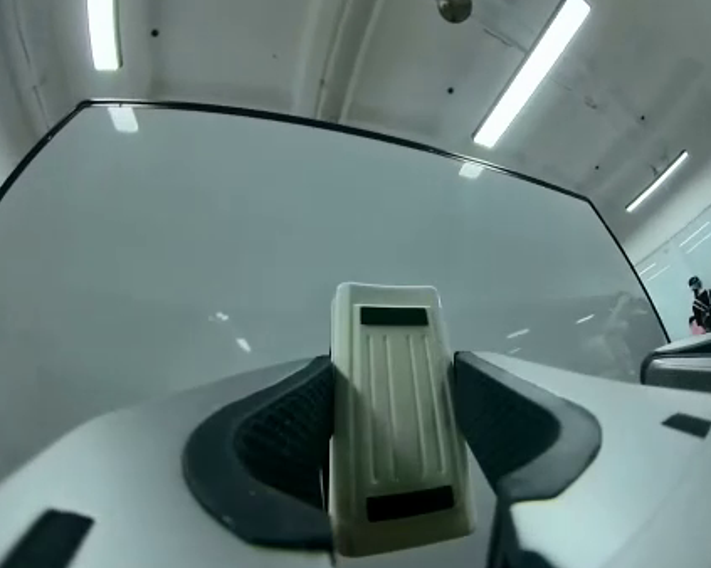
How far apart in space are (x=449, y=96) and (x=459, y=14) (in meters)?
1.366

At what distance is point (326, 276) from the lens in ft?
0.813

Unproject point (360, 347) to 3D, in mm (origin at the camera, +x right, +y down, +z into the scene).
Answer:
(2, 28, 114)

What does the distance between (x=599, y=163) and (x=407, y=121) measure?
3490 mm

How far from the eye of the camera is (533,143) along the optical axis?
246.9 cm

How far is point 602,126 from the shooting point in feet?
6.914

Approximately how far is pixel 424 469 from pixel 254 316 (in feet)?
0.556

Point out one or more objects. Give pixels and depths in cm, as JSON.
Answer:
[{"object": "beige ribbed plastic eraser", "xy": [390, 415], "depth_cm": 10.8}]

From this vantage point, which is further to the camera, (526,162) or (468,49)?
(526,162)

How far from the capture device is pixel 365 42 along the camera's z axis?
139.2 centimetres

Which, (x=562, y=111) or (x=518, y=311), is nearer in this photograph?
(x=518, y=311)

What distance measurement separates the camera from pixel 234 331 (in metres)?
0.205

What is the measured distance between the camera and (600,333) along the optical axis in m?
0.298

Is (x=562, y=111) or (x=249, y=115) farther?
(x=562, y=111)

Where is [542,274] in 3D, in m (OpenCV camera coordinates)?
(0.281, -0.004, 0.326)

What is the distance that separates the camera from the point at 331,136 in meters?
0.362

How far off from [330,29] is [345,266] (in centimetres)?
207.1

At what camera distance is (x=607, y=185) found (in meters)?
2.953
